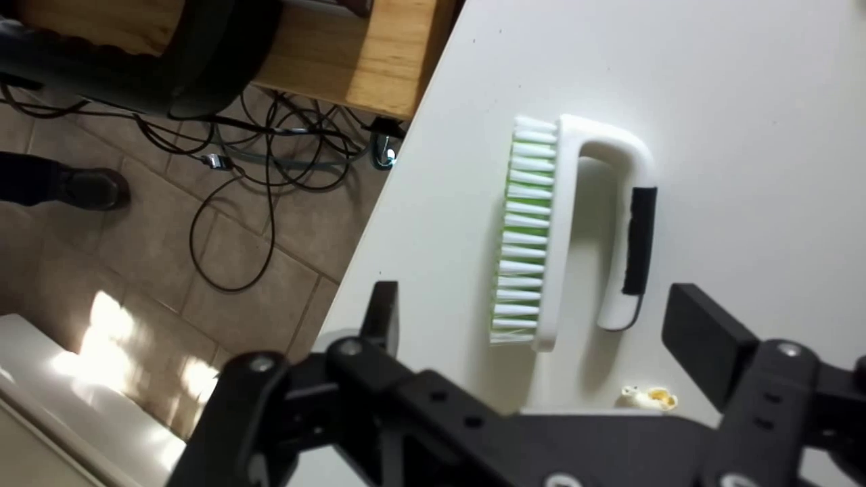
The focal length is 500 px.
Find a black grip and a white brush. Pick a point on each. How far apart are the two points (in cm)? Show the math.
Black grip: at (641, 224), depth ≈ 21.4 cm
White brush: at (549, 144), depth ≈ 21.4 cm
Offset in the image plane ≈ 5.3 cm
Depth offset = 21.4 − 21.4 = 0.0 cm
Straight-line distance = √(offset in the image plane² + depth offset²) = √(5.3² + 0.0²) = 5.3 cm
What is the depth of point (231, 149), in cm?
113.3
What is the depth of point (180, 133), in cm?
119.8
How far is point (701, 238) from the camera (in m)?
0.225
